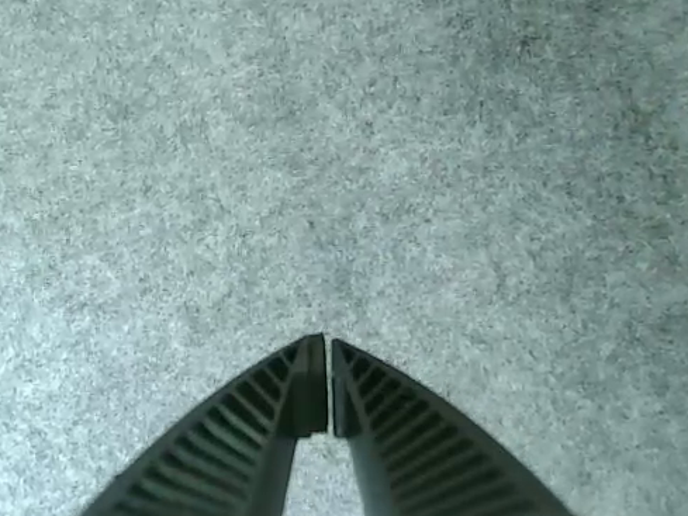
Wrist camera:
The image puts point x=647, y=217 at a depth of two hundred forty-four millimetres.
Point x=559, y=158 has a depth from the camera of two hundred fifty millimetres.
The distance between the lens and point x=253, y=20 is two hundred seventy-one millimetres.
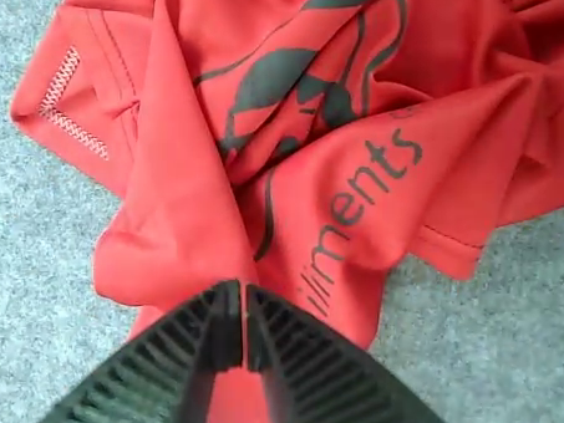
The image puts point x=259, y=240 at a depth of two hundred eighteen millimetres.
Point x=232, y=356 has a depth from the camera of one hundred twenty-four millimetres.
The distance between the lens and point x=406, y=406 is ninety millimetres.
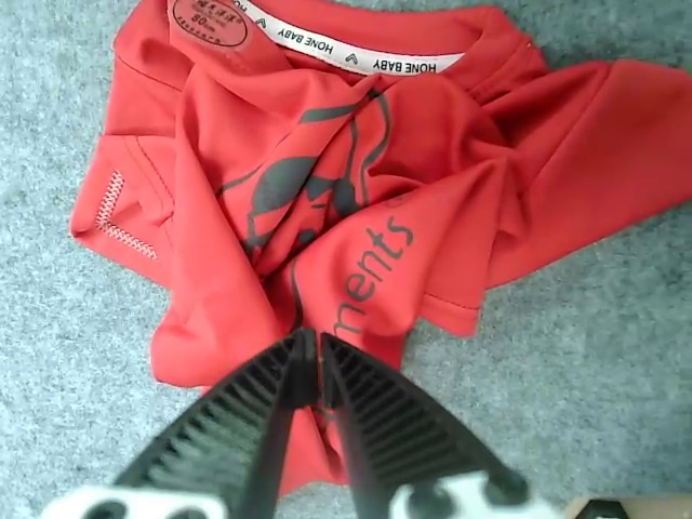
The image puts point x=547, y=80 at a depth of one hundred eighty-four millimetres.
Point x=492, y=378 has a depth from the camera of two hundred thirty millimetres.
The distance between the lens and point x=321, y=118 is one hundred seventy-nine millimetres.
